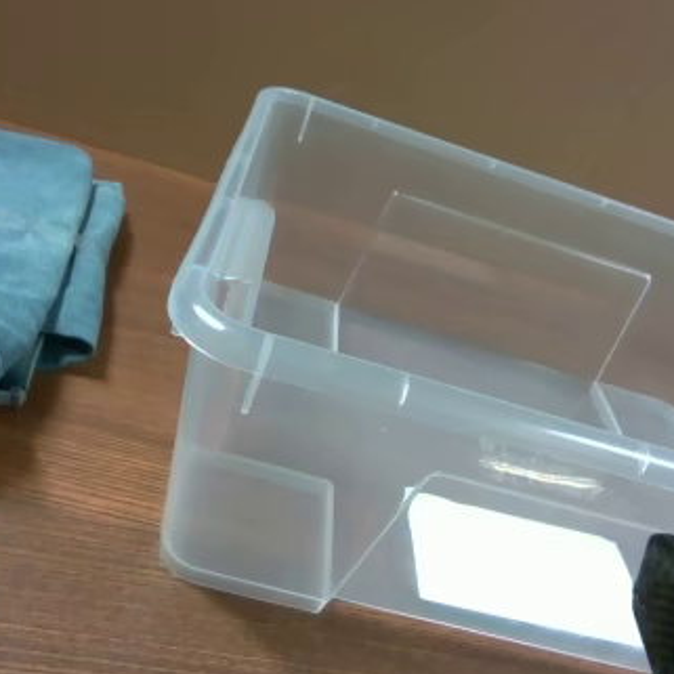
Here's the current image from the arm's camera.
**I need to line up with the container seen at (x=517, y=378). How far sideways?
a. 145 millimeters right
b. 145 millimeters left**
a

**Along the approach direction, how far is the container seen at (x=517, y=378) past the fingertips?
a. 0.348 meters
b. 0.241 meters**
a

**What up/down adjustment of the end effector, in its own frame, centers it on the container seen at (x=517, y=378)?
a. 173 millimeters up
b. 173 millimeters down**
b

